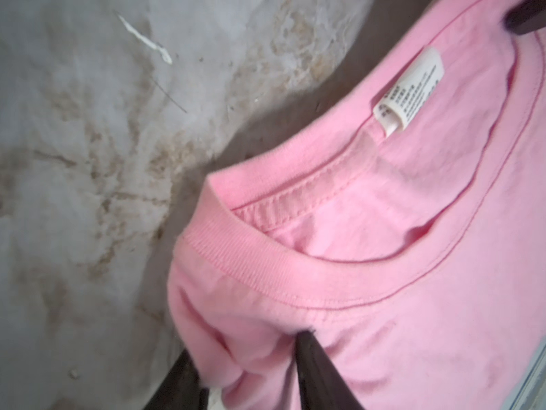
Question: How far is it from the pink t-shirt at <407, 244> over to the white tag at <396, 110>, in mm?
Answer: 59 mm.

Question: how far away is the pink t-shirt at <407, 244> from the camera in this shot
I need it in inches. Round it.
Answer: 4 in.

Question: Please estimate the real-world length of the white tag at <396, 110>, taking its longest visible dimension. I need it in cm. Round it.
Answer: 4 cm.

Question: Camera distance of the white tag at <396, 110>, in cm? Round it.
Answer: 9 cm.

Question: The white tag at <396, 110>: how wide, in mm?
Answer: 15 mm.

